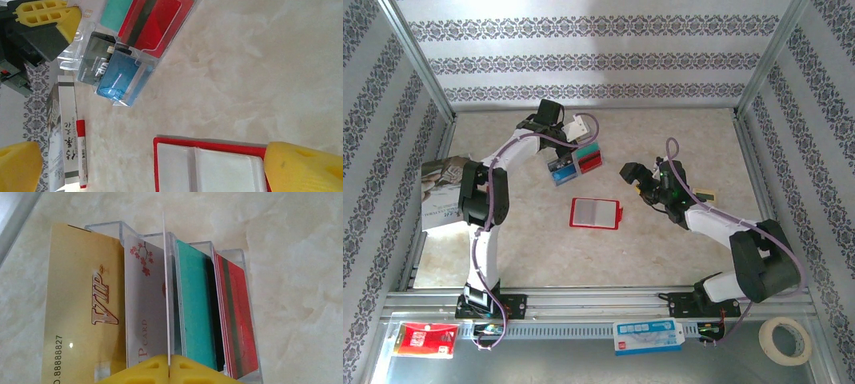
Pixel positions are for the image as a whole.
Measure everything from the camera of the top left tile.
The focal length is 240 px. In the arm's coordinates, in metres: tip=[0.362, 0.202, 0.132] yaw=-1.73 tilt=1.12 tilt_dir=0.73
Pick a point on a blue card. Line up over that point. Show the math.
Blue card: at (121, 81)
Where the gripper would land: (303, 131)
Offset right in the image ≈ -0.213 m
Offset up in the image ≈ 0.049 m
Image right, in the arm's axes = (cos(yaw), sin(yaw)) = (cos(-1.73), sin(-1.73)) = (-0.159, -0.987)
Image up, in the arm's axes = (-sin(yaw), cos(yaw)) = (0.987, -0.159)
Move = offset right · image right + offset up · image up = -0.213 · (-0.159, -0.987) + 0.049 · (0.987, -0.159) = (0.082, 0.202) m
Goal = tip + move = (0.362, 0.202) + (0.082, 0.202) = (0.444, 0.404) m
Distance to move = √(0.082² + 0.202²) = 0.218 m
Already lined up (within 0.02 m)? 0.218 ≥ 0.02, so no
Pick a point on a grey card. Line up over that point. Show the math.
Grey card: at (95, 58)
Where the gripper would land: (303, 131)
Offset right in the image ≈ -0.220 m
Offset up in the image ≈ 0.078 m
Image right, in the arm's axes = (cos(yaw), sin(yaw)) = (cos(-1.73), sin(-1.73)) = (-0.159, -0.987)
Image up, in the arm's axes = (-sin(yaw), cos(yaw)) = (0.987, -0.159)
Move = offset right · image right + offset up · image up = -0.220 · (-0.159, -0.987) + 0.078 · (0.987, -0.159) = (0.112, 0.205) m
Goal = tip + move = (0.362, 0.202) + (0.112, 0.205) = (0.474, 0.407) m
Distance to move = √(0.112² + 0.205²) = 0.234 m
Already lined up (within 0.02 m)? 0.234 ≥ 0.02, so no
